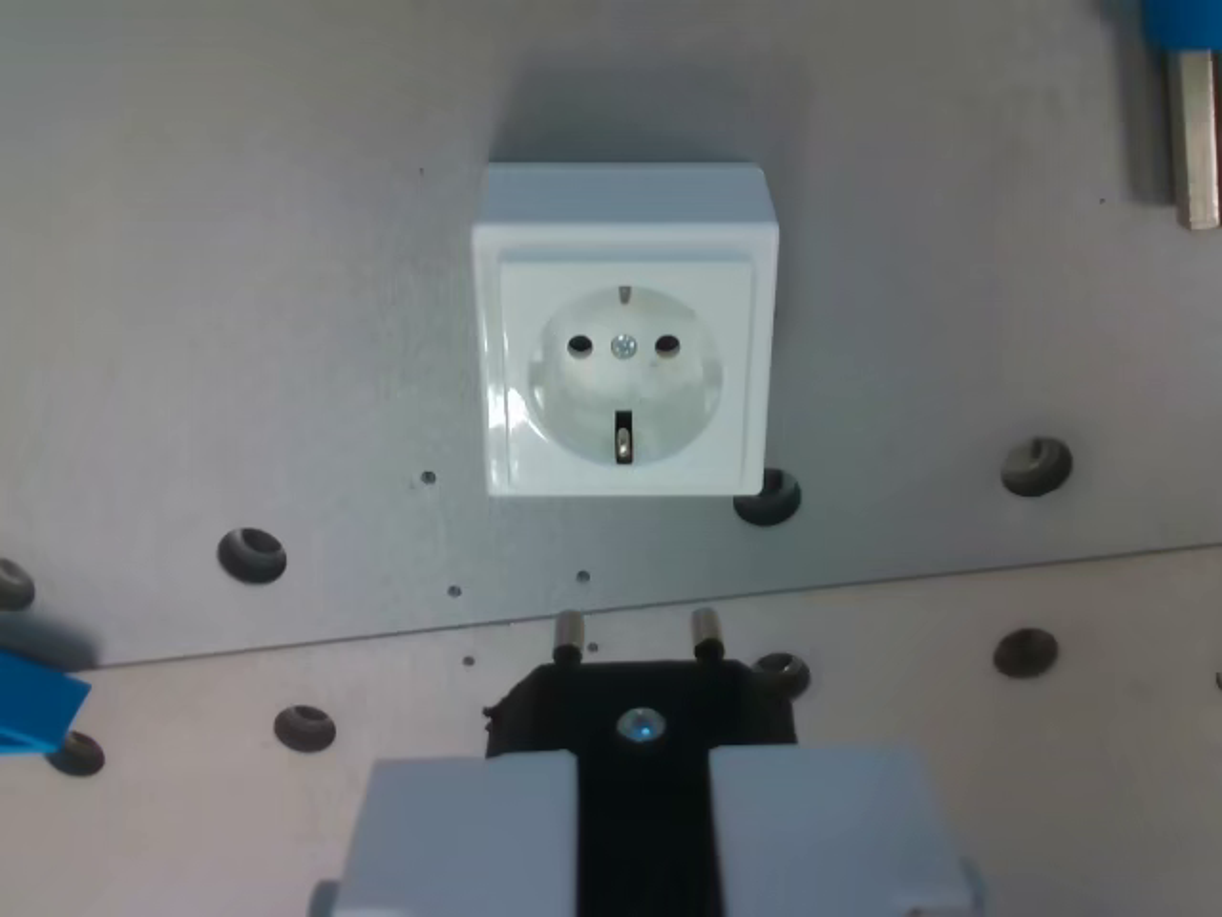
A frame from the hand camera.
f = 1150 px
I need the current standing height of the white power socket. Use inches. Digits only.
2.1

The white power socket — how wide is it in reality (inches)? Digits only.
2.3

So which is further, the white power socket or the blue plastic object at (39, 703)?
blue plastic object

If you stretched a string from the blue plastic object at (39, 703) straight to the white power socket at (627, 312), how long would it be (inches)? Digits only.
7.9

